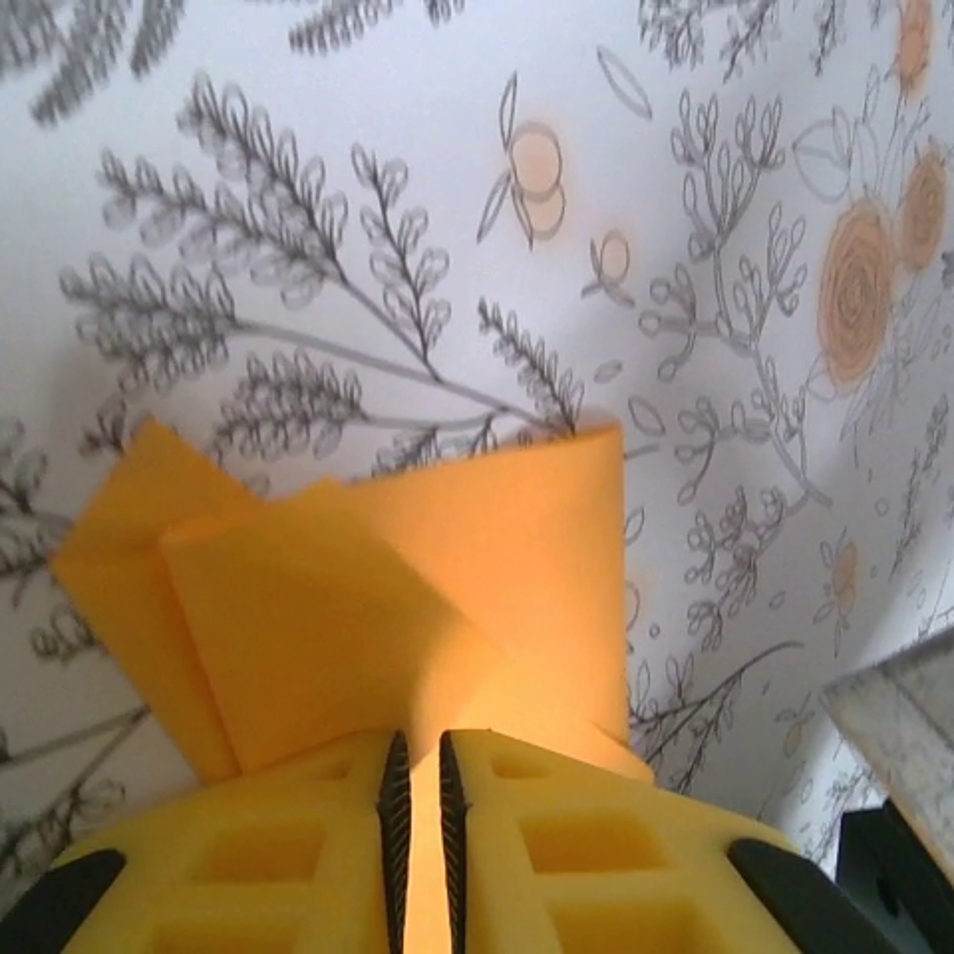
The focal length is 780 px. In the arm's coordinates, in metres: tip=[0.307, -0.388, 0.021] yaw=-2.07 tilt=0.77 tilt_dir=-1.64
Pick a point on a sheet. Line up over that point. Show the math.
Sheet: pixel (364, 597)
Spot straight below the gripper: (414, 755)
Offset right in the picture ≈ -0.007 m
Offset up in the picture ≈ 0.021 m
Picture right, in the arm's axes = (cos(yaw), sin(yaw)) = (cos(-2.07), sin(-2.07)) = (-0.479, -0.878)
Picture up, in the arm's axes = (-sin(yaw), cos(yaw)) = (0.878, -0.479)
Move = offset right * picture right + offset up * picture up = -0.007 * (-0.479, -0.878) + 0.021 * (0.878, -0.479) = (0.022, -0.004) m
New position = tip + move = (0.307, -0.388) + (0.022, -0.004) = (0.329, -0.392) m
Length of the move = sqrt(0.022^2 + (-0.004)^2) = 0.022 m
Lined up already (within 0.02 m)? 0.022 >= 0.02, so no
